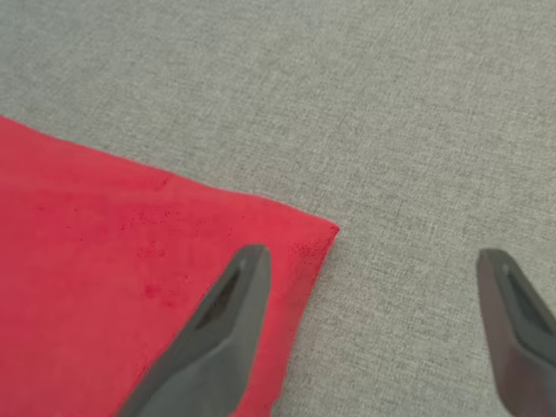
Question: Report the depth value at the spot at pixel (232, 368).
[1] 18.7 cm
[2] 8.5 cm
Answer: 2

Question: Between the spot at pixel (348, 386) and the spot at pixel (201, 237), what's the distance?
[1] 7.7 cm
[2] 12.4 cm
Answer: 1

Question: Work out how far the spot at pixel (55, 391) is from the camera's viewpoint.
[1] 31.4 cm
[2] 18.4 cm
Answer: 2

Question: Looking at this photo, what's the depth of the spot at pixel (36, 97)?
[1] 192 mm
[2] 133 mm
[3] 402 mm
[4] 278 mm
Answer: 4

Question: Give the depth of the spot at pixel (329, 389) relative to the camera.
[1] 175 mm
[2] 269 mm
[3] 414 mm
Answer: 1

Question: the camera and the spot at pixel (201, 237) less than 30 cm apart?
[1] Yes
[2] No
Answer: 1

